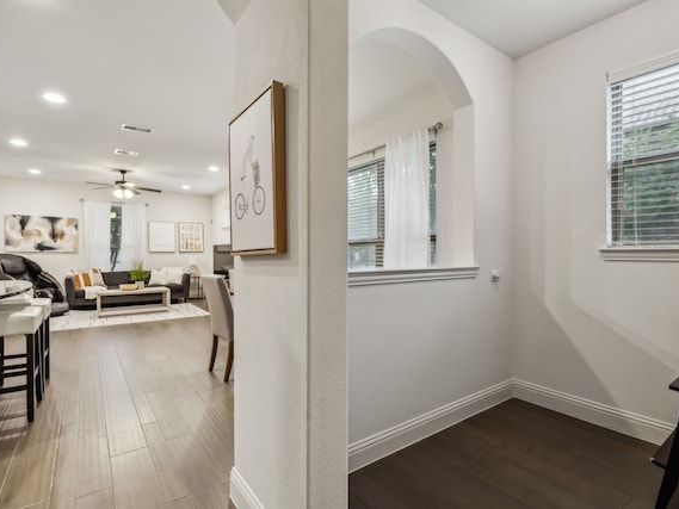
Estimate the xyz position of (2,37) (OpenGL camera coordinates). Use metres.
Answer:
(-2.40, 1.54, -2.39)

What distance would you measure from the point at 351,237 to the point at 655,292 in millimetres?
2815

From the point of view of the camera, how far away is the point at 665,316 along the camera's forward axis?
2.08m

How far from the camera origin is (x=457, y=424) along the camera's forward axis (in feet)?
7.54

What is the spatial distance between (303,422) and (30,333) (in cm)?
216

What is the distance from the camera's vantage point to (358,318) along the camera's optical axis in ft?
6.15

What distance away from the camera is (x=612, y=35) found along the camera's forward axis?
2269 mm

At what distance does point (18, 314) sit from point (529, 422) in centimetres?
340

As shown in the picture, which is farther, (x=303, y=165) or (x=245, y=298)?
(x=245, y=298)

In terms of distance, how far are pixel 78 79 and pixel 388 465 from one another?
390 cm

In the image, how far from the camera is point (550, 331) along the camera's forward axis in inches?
100

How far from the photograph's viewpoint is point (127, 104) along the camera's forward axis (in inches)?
140

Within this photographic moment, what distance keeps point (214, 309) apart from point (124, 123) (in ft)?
8.78

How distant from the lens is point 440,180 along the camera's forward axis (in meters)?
3.19

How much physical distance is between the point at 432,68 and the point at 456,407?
7.49 ft

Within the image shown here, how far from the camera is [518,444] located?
6.78 ft

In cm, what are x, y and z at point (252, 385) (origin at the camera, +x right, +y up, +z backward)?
(-36, -54, -141)

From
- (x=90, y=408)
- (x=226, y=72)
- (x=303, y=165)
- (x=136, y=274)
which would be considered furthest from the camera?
(x=136, y=274)

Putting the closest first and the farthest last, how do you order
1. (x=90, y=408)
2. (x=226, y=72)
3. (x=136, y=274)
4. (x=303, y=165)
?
(x=303, y=165) < (x=90, y=408) < (x=226, y=72) < (x=136, y=274)

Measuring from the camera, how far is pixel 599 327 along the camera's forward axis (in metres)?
2.32

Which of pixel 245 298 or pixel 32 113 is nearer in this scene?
pixel 245 298

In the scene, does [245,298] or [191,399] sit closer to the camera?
[245,298]

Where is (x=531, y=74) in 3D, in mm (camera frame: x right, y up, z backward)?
(1437, 1353, -2674)
